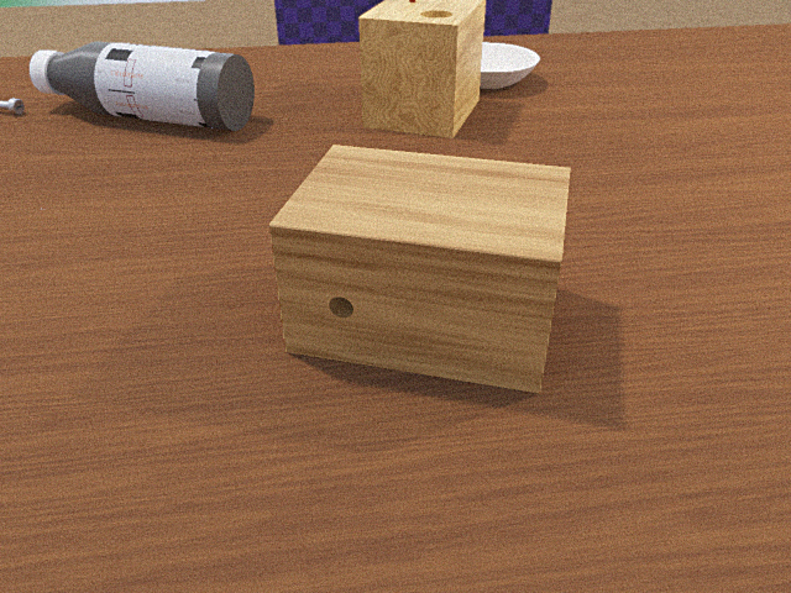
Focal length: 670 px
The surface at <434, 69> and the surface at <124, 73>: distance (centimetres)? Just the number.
20.5
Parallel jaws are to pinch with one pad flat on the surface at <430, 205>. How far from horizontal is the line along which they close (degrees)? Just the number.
90
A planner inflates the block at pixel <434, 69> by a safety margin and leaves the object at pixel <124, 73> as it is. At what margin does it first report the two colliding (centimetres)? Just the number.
7.9
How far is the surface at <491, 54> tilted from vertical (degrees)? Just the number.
38
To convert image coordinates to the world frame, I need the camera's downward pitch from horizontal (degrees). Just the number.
36
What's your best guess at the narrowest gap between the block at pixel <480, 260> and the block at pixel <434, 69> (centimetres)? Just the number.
16.1
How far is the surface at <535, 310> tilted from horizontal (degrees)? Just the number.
90
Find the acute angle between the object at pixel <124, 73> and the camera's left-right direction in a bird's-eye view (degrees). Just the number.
18
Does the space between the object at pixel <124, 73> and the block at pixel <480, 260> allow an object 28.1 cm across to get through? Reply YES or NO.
NO.
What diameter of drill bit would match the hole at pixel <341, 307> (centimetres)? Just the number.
1.0
